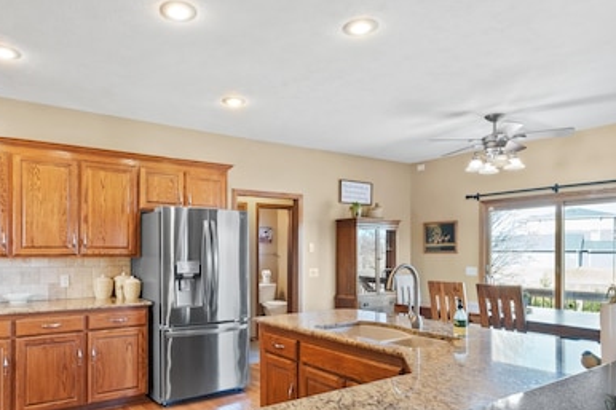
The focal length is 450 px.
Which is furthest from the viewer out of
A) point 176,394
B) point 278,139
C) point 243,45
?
point 278,139

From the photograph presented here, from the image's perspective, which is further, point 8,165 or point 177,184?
point 177,184

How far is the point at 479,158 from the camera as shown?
4113mm

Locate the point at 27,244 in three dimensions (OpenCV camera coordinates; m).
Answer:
(-2.28, 0.32, 3.40)

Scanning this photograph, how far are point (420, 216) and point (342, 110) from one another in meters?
2.85

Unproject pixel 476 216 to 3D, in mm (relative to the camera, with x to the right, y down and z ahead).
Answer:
(2095, 173, 5986)

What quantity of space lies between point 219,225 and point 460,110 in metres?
2.42

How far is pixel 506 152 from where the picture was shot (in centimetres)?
409

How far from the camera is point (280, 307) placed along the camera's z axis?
20.6 feet

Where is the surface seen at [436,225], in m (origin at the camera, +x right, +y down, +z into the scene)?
(1.72, 0.32, 6.40)

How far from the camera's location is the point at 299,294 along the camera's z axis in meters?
5.47

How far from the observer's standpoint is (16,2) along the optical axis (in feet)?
7.47

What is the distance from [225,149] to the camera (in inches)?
196

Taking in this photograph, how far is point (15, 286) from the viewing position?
356 cm

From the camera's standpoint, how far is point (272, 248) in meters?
7.08

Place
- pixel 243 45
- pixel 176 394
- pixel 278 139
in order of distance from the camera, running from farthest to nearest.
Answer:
pixel 278 139
pixel 176 394
pixel 243 45

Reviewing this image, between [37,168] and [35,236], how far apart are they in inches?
22.3

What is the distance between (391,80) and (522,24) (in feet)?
3.22

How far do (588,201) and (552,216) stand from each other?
372 mm

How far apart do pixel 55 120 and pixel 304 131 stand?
2455 millimetres

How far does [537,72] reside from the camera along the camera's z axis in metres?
3.49

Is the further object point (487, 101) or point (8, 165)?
point (487, 101)

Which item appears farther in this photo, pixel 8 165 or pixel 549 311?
pixel 549 311
